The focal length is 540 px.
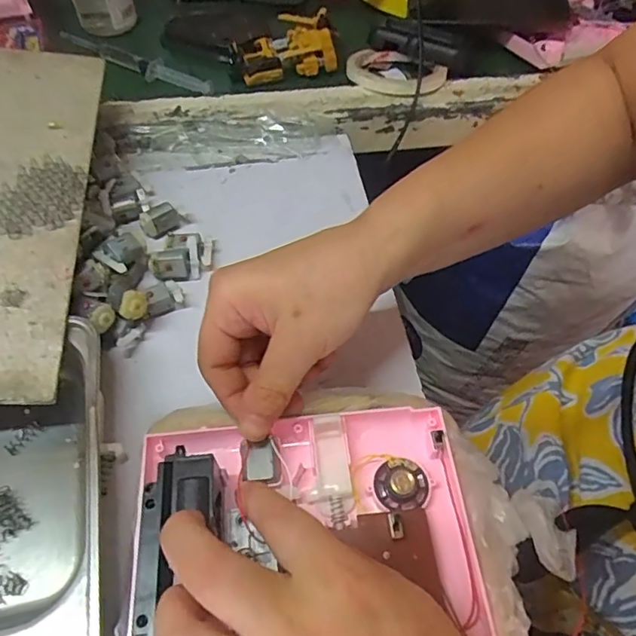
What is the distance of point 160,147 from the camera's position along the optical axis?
0.489 m

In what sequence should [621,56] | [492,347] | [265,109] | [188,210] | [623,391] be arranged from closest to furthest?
[621,56] → [623,391] → [188,210] → [265,109] → [492,347]

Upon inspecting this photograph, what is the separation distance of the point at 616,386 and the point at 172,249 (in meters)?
0.342

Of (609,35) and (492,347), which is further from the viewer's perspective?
(492,347)

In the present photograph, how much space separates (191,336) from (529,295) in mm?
455

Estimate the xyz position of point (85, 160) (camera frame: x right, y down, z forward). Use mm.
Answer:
(-167, -113, 390)

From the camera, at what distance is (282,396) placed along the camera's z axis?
0.268 m

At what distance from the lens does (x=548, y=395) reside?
424 millimetres

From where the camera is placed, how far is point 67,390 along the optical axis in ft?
1.132

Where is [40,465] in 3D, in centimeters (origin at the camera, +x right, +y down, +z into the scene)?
(-16.3, 8.6, 31.8)

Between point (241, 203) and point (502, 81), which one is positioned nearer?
point (241, 203)

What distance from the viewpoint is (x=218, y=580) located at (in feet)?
0.630

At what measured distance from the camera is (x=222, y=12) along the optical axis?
615 millimetres

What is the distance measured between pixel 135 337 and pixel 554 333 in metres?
0.566

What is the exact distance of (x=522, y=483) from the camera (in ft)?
1.284

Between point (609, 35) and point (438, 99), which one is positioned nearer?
point (438, 99)

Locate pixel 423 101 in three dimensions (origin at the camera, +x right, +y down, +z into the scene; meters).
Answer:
(0.101, -0.206, 0.517)

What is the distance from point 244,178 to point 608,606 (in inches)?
16.21

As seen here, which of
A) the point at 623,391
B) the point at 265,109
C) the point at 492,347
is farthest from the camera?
the point at 492,347

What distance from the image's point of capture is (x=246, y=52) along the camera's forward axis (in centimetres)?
55.4

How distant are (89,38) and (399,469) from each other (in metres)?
0.567

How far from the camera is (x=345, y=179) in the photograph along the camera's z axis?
0.467m

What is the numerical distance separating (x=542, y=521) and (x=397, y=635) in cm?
11.5
